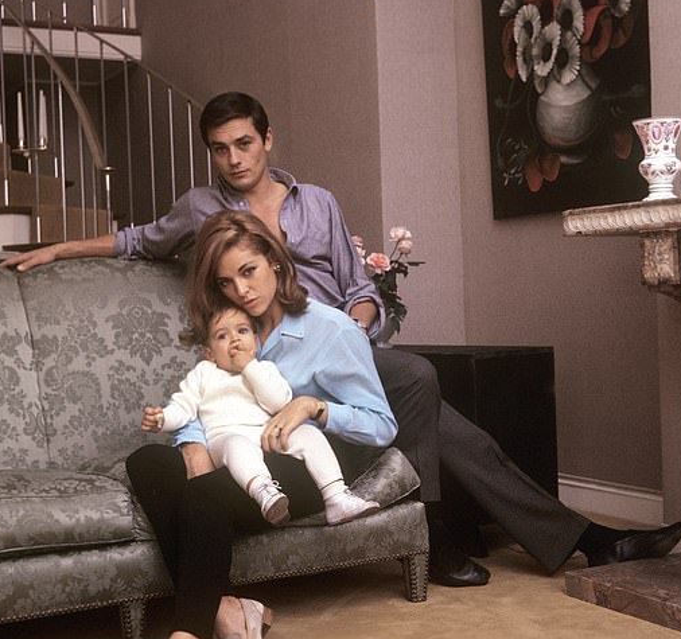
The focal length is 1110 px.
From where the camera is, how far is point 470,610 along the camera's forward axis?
8.93 feet

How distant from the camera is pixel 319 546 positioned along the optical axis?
265cm

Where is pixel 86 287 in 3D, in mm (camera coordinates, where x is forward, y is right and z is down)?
(3192, -720, -91)

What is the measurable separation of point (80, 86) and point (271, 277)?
567 cm

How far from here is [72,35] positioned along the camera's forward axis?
698 cm

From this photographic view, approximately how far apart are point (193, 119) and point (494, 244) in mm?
2711

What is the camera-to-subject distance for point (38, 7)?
750cm

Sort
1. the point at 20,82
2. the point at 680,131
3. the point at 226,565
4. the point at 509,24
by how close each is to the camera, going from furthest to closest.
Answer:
the point at 20,82, the point at 509,24, the point at 680,131, the point at 226,565

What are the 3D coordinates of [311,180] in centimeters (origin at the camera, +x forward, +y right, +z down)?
(484, -12, -60)

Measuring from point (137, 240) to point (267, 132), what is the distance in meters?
0.51

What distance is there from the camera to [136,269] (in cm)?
328

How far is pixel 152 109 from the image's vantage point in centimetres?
710

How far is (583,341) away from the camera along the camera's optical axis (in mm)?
3905

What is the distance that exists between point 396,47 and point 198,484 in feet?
8.16

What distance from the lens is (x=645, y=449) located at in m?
3.68

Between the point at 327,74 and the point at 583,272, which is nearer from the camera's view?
the point at 583,272

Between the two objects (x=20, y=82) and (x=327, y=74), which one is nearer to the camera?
(x=327, y=74)

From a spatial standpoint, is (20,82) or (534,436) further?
(20,82)

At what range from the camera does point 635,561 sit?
2.90 metres

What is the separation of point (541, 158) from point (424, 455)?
1521mm

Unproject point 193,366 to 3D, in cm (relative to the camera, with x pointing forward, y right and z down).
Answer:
(317, -42, 13)

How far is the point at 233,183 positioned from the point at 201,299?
2.11ft

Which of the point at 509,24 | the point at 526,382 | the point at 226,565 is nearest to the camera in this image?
the point at 226,565
